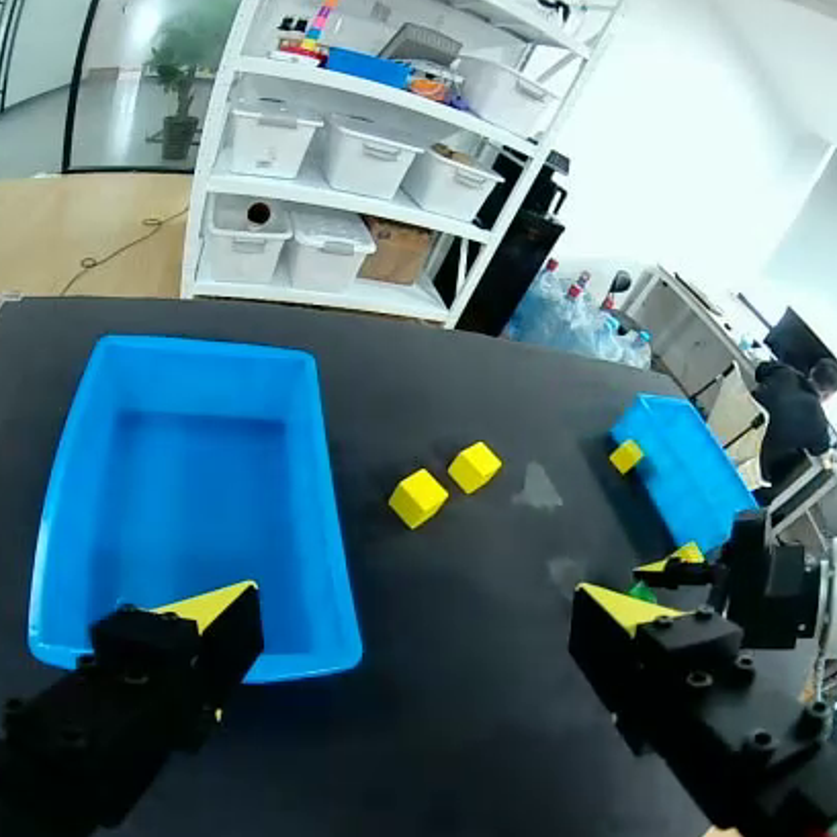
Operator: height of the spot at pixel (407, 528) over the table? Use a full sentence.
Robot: The spot at pixel (407, 528) is 0.0 cm above the table.
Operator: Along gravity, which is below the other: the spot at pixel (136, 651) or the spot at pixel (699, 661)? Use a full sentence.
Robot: Of the spot at pixel (136, 651) and the spot at pixel (699, 661), the spot at pixel (136, 651) is lower.
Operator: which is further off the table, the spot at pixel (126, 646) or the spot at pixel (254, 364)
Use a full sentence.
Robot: The one that's higher is the spot at pixel (126, 646).
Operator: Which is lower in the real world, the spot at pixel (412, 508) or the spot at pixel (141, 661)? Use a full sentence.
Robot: Of the spot at pixel (412, 508) and the spot at pixel (141, 661), the spot at pixel (412, 508) is lower.
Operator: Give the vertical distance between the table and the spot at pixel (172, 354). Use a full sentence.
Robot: The spot at pixel (172, 354) is 6.3 cm above the table.
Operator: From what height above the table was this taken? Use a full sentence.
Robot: The camera is 27.7 cm above the table.
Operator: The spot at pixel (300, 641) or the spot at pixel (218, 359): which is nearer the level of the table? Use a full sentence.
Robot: Of the spot at pixel (300, 641) and the spot at pixel (218, 359), the spot at pixel (300, 641) is lower.
